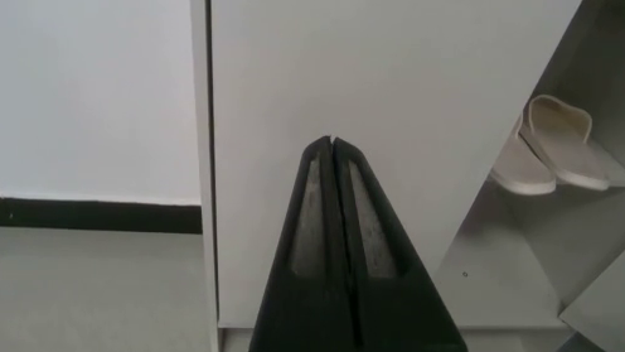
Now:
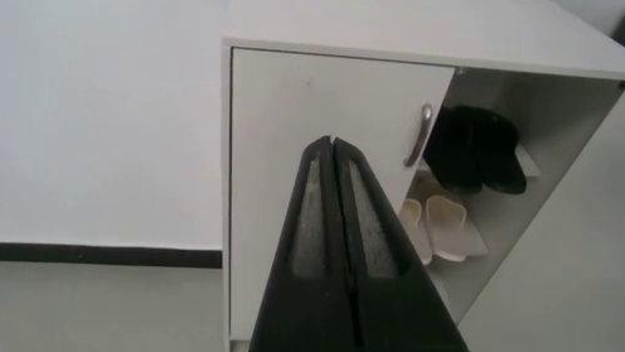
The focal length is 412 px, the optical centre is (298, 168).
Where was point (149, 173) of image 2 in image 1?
[87, 74]
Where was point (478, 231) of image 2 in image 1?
[609, 154]
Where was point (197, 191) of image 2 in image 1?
[163, 106]
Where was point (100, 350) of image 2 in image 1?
[14, 348]
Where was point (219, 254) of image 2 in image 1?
[199, 213]
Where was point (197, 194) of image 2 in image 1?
[163, 113]
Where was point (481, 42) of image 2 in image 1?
out of view
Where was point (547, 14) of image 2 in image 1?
out of view
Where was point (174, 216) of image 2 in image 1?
[132, 150]
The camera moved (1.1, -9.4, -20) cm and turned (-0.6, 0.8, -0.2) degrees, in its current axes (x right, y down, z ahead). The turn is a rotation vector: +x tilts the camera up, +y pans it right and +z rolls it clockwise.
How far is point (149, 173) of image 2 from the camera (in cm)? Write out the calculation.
Match in image 1: (87, 74)
Lens distortion: small
Without the rotation = (87, 74) rotated by (0.6, -0.8, 0.2) degrees = (79, 68)
Parallax in y = 68 - 173 = -105 px
Pixels from centre = 68 - 168 = -100 px
Depth = (focal length * move down - pixels from centre * move ahead) / parallax = (412 * (-9.4) - (-100) * (-20)) / (-105) = (-3872.8 - 2000) / (-105) = -5872.8 / (-105) = 55.9 cm
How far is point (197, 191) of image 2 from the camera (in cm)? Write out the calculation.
Match in image 1: (163, 106)
Lens distortion: small
Without the rotation = (163, 106) rotated by (0.6, -0.8, 0.2) degrees = (157, 101)
Parallax in y = 101 - 191 = -90 px
Pixels from centre = 101 - 168 = -67 px
Depth = (focal length * move down - pixels from centre * move ahead) / parallax = (412 * (-9.4) - (-67) * (-20)) / (-90) = (-3872.8 - 1340) / (-90) = -5212.8 / (-90) = 57.9 cm
